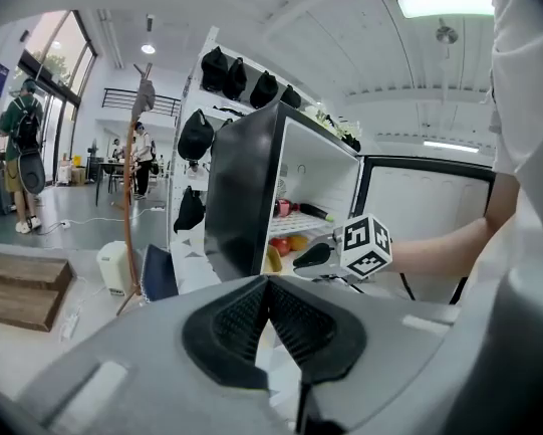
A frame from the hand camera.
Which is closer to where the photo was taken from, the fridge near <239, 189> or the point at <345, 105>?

Measured from the camera, the closer of the fridge near <239, 189> and the point at <345, 105> is the fridge near <239, 189>.

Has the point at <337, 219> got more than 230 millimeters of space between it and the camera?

yep

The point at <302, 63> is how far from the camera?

The point at <302, 63> appears at a camera distance of 1537 millimeters.

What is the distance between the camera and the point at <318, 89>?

Measured from the camera, the point at <318, 89> is 1931 millimeters away.

